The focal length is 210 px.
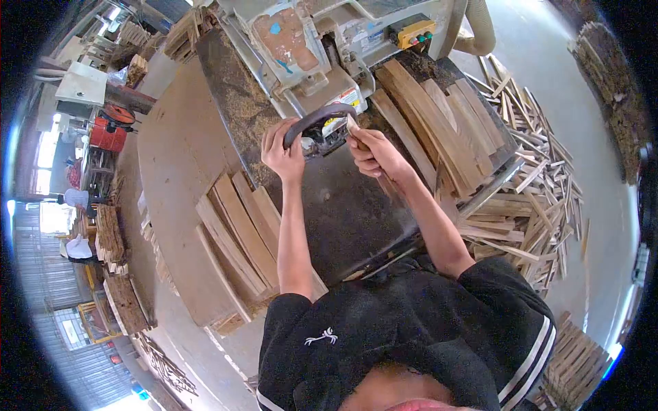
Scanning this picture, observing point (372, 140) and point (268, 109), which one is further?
point (268, 109)

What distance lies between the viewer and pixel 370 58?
55.8 cm

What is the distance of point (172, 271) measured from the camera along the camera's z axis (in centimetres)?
83.8

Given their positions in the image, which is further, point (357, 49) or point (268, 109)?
point (268, 109)

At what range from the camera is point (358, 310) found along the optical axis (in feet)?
0.92

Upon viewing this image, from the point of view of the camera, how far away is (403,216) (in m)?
0.62

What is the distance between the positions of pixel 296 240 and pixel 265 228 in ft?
1.05

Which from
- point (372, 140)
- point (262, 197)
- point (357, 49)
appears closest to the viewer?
point (372, 140)

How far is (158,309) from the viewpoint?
6.200 ft

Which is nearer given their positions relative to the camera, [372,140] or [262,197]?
[372,140]

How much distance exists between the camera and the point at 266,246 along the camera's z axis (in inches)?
27.62

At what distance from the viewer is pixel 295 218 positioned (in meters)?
0.43

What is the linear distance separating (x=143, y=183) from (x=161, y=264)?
927 mm

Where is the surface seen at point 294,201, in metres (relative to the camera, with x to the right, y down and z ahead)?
(-0.081, 0.009, 0.435)

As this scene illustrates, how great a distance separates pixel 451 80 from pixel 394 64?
224 mm

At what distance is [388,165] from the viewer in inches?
14.84

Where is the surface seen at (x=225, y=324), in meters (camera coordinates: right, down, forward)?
(-0.531, 0.619, 0.790)

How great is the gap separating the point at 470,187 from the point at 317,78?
0.52 meters

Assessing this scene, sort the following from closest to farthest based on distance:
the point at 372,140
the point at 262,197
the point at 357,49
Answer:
the point at 372,140, the point at 357,49, the point at 262,197

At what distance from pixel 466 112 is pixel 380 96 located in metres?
0.29

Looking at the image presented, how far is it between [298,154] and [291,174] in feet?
0.14

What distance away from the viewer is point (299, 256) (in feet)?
1.38

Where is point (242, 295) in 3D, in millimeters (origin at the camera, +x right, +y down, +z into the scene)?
(-363, 393, 720)
